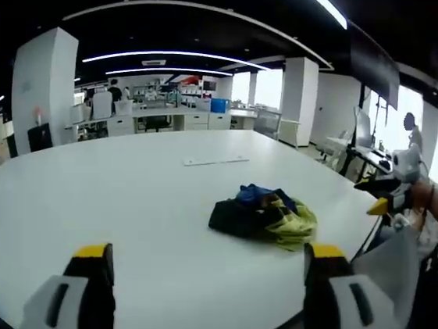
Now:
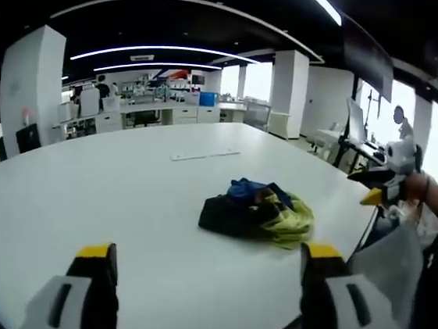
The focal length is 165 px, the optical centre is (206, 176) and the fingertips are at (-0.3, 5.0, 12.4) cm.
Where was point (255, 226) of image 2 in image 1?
[261, 228]
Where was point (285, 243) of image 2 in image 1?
[288, 245]
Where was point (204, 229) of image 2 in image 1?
[214, 229]
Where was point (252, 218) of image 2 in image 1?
[259, 221]
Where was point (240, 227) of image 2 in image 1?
[248, 228]
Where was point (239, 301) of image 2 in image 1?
[243, 297]
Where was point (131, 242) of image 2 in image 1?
[136, 243]
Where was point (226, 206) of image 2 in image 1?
[235, 209]
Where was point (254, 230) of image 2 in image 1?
[260, 232]
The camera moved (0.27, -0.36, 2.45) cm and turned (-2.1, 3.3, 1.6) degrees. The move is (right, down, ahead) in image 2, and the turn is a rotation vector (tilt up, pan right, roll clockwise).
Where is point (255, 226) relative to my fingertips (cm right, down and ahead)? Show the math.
In image 1: (261, 228)
Lens distortion: small
Corrected for the turn = (261, 228) rotated by (2.1, -3.3, -1.6) degrees = (251, 219)
Parallax in y = 219 - 226 = -7 px, too small to triangulate
Depth ~ 30.1 cm
Right of the camera ~ 9.4 cm
Down from the camera ~ 9.6 cm
From the fingertips = (right, down, depth) - fingertips = (9.4, 9.6, 30.1) - (-0.3, 5.0, 12.4) = (9.7, 4.6, 17.7) cm
Is that point where the fingertips would close? no
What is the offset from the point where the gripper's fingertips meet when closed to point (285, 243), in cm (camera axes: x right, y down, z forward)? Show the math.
In image 1: (288, 245)
Lens distortion: too large to triangulate
Depth ~ 28.5 cm
Right of the camera ~ 15.8 cm
Down from the camera ~ 13.4 cm
From the fingertips = (right, down, depth) - fingertips = (15.8, 13.4, 28.5) - (-0.3, 5.0, 12.4) = (16.1, 8.4, 16.1) cm
Is that point where the fingertips would close? no
